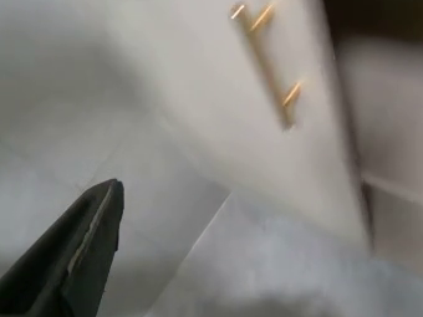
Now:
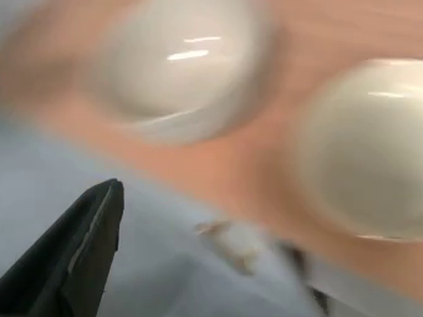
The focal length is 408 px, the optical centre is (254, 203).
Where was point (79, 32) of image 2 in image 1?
out of view
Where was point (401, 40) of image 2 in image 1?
out of view
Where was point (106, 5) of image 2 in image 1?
out of view
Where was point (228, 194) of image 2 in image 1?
out of view
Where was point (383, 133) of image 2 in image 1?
out of view
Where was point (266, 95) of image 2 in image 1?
out of view
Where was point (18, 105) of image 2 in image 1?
out of view
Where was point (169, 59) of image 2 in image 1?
out of view
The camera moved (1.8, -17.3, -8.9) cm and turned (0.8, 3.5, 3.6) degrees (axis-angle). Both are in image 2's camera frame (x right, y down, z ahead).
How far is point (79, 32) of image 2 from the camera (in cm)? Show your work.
Match in image 1: out of view, so can't triangulate
Depth ≈ 52.8 cm
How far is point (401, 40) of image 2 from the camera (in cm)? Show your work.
Match in image 1: out of view, so can't triangulate
Depth ≈ 35.5 cm
